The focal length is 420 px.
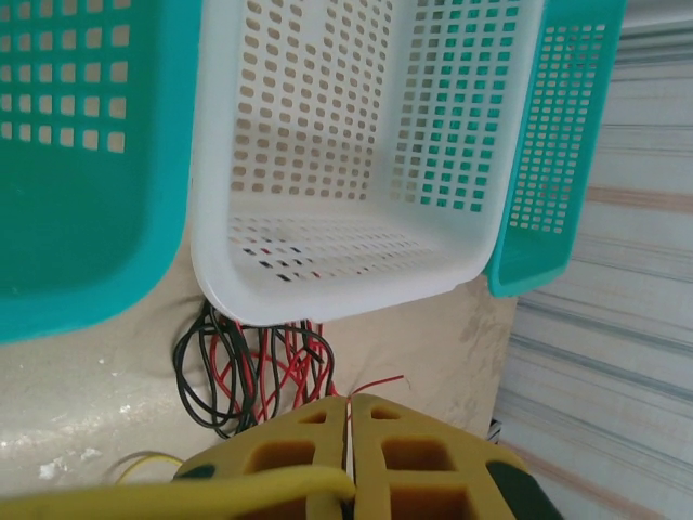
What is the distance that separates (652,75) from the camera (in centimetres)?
68.1

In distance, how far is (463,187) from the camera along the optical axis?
1.107 ft

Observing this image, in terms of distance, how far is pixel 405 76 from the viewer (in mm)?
349

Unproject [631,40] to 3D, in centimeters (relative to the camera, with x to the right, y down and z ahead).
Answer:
(47.9, -35.8, 69.0)

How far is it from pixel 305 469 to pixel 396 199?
1.037 feet

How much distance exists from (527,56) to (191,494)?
1.151ft

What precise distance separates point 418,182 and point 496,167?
0.06 metres

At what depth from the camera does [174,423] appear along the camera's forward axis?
27.3 centimetres

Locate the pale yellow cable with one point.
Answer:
(217, 493)

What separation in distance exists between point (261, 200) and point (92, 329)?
124 millimetres

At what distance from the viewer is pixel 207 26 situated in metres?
0.13

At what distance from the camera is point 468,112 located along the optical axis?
33.1 cm

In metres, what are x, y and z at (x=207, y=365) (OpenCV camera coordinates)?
(-0.089, 0.072, 0.279)

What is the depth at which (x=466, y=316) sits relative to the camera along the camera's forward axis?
59.8cm

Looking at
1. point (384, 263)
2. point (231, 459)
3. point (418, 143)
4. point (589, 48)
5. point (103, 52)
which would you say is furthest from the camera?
point (589, 48)

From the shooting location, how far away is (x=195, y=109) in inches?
5.22

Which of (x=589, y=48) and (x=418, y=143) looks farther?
(x=589, y=48)

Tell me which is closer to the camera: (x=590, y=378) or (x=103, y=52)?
(x=103, y=52)
